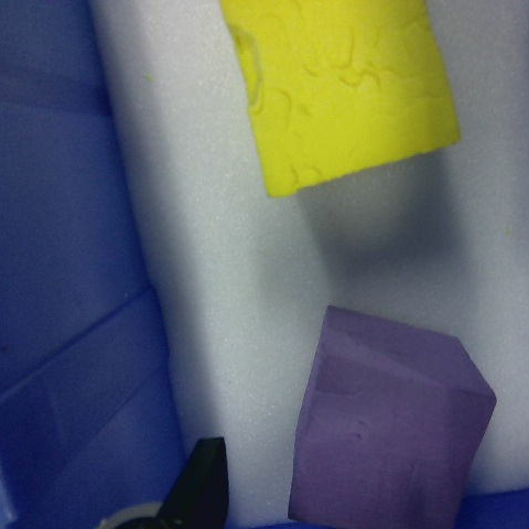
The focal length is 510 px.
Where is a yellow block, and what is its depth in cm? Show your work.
Location: (342, 88)
Endpoints: (247, 100), (441, 52)
Size in the image = sqrt((441 - 247)**2 + (100 - 52)**2) = 200 px
True size ~ 5.6 cm
Depth = focal length * true size / size in the image = 510 * 5.6 / 200 = 14.3 cm
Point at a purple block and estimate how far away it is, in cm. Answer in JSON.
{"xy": [392, 441], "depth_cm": 17.2}
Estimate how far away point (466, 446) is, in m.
0.17
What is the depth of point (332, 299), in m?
0.22
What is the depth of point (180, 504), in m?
0.11
